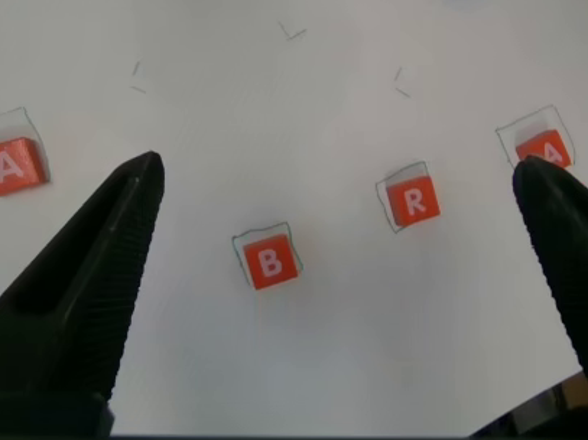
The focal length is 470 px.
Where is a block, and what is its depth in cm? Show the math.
Pixel: (10, 166)
Edge pixels: (3, 142), (17, 190)
Span in pixels = sqrt((17 - 3)^2 + (190 - 142)^2) = 50 px
Physical span ≈ 3.0 cm
Distance from the camera = focal length * physical span / span in pixels = 470 * 3.0 / 50 = 28.2 cm
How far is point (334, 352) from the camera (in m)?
0.330
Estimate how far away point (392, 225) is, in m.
0.340
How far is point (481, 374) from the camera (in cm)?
35.3
